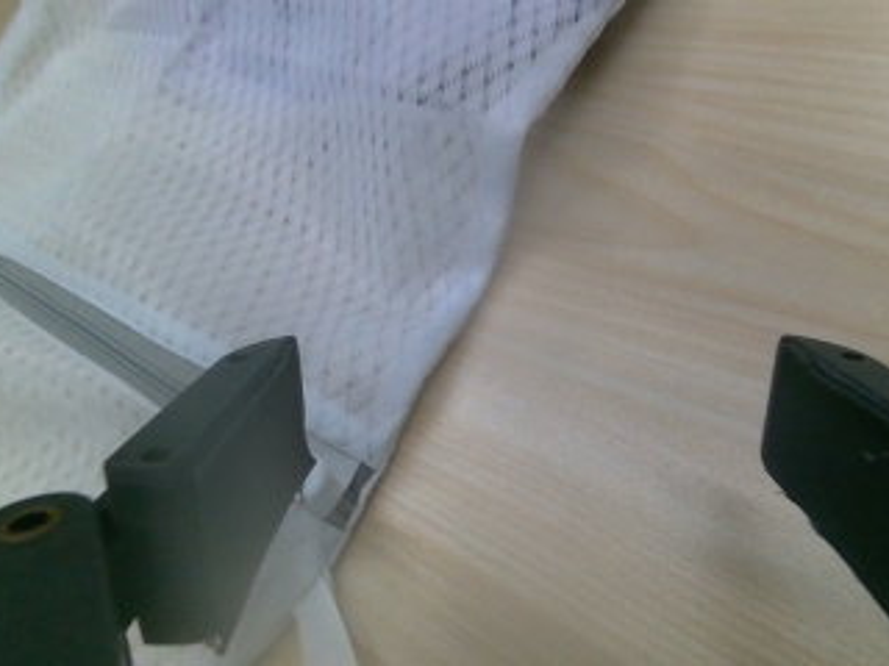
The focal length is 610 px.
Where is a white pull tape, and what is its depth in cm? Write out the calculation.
Pixel: (320, 617)
Edges: (297, 635), (339, 621)
Size in pixels = √((339 - 297)² + (635 - 621)²) = 44 px
True size ≈ 1.1 cm
Distance from the camera = focal length × true size / size in pixels = 610 × 1.1 / 44 = 15.2 cm
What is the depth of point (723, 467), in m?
0.14
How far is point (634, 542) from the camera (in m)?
0.14
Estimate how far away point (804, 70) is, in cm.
18.4
